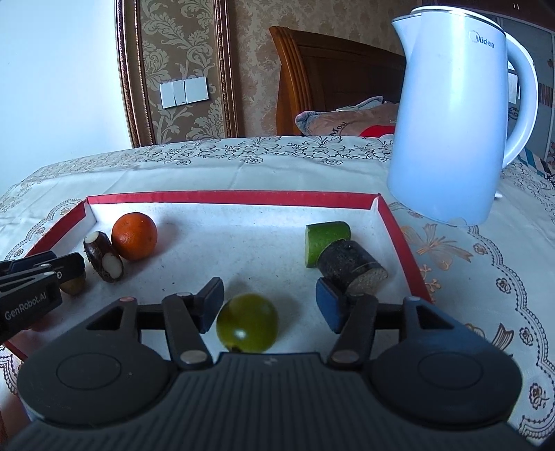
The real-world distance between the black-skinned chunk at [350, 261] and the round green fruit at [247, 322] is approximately 7.2 centimetres.
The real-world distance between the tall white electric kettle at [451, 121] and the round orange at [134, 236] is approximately 30.9 centimetres.
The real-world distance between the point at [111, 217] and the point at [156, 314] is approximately 22.0 centimetres.
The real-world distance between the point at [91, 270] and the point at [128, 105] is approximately 70.5 centimetres.
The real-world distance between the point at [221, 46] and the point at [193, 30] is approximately 12.9 centimetres.
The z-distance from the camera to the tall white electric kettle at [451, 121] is 19.5 centimetres.
